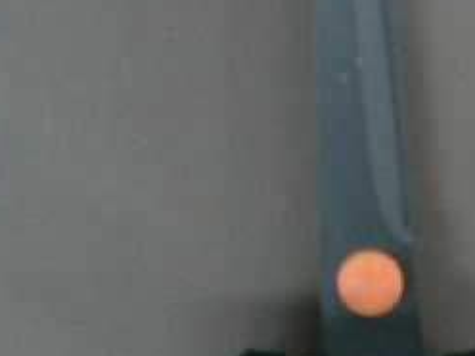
How far should the jaws open to grab the orange pivot at pixel 372,274 (millimeters)? Answer in JSON.
Answer:
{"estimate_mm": 10}
